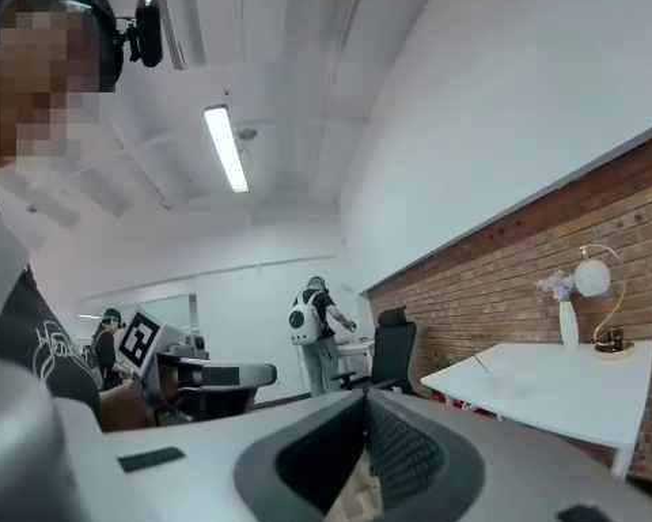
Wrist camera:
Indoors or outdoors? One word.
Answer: Indoors
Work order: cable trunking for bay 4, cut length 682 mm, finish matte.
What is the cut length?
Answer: The cut length is 682 mm.
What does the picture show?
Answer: A wide-angle view of a white-walled room with a brick lower wall, a few people, a black office chair, and a white table holding a lamp and a vase of flowers.
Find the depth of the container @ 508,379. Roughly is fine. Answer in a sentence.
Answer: In camera coordinates, the container @ 508,379 has a depth of 0.4 meters.
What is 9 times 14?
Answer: 9 times 14 is 126.
